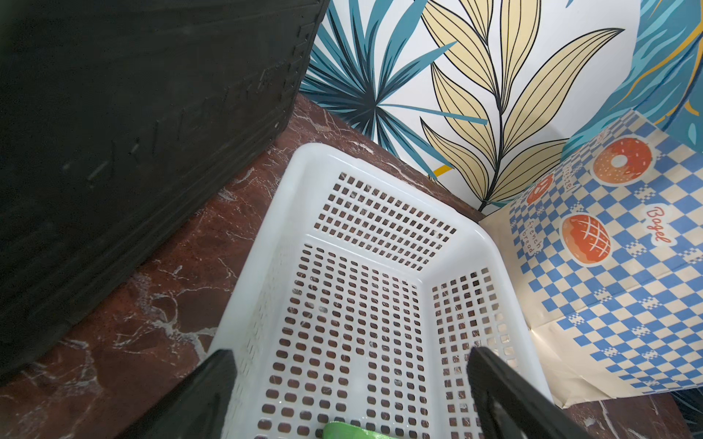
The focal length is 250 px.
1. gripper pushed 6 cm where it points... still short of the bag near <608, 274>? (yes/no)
yes
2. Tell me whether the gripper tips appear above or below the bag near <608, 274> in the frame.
below
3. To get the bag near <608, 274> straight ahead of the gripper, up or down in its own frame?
down
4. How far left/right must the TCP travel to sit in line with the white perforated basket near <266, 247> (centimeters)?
5.5 cm to the left
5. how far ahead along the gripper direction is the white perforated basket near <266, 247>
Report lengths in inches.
2.9 in
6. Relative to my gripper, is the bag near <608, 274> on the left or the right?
right
